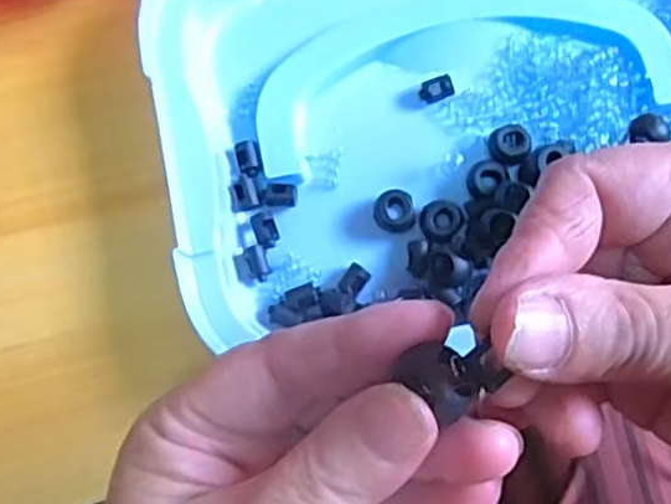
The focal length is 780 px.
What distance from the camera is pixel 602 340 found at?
0.497 ft

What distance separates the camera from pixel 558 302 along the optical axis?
0.502 feet

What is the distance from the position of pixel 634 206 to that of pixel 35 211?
0.266 meters

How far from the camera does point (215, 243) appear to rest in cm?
31.8

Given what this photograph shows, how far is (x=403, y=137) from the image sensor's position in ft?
1.119

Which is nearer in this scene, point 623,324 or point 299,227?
point 623,324

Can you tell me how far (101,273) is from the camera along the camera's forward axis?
0.341 metres

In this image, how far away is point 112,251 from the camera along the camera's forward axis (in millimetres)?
341

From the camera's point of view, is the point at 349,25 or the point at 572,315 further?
the point at 349,25

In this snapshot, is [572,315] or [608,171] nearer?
[572,315]

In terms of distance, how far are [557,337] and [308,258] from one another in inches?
7.39

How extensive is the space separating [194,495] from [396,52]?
0.755ft

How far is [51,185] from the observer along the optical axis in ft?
1.150

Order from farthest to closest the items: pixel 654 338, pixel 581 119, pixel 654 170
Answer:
pixel 581 119 > pixel 654 170 > pixel 654 338

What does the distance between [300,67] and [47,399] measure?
17.7 centimetres

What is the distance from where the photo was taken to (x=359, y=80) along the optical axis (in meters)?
0.349

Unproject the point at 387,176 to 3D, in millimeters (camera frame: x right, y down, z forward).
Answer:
(23, -32, 336)

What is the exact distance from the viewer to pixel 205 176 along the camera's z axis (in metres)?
0.327

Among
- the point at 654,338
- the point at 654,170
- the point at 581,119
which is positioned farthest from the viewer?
the point at 581,119

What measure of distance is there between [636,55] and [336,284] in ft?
0.547

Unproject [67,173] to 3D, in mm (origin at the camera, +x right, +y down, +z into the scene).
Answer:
(-116, -35, 351)

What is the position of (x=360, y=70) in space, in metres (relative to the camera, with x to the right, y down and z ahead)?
(0.012, -0.082, 0.350)

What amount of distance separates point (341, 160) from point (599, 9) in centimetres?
13.6
